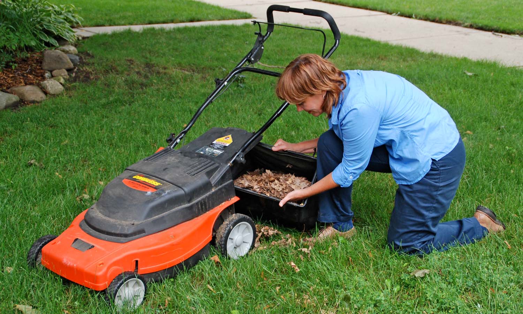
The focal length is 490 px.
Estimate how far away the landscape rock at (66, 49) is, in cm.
597.3
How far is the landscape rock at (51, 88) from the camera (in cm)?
515.6
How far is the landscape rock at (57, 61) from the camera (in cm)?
554.3
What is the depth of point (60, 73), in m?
5.445
